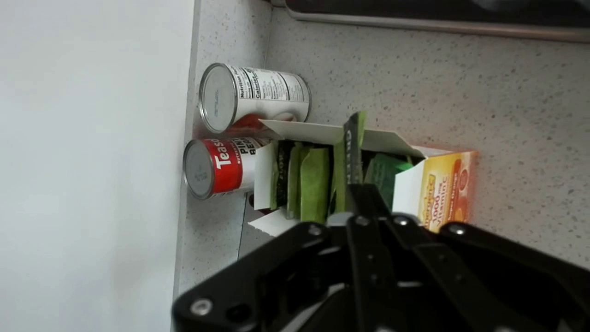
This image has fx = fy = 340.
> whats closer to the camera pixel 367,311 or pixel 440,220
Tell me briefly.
Pixel 367,311 is in front.
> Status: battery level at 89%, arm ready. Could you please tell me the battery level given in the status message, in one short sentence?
The battery level is 89%.
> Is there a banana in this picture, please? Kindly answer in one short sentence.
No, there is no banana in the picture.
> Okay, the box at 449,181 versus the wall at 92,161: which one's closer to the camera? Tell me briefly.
The box is the nearer one.
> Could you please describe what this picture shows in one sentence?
A black robotic gripper is positioned over an open box of green packets on a speckled pale counter, with two cans beside it.
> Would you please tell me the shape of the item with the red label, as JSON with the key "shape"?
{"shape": "cylinder"}
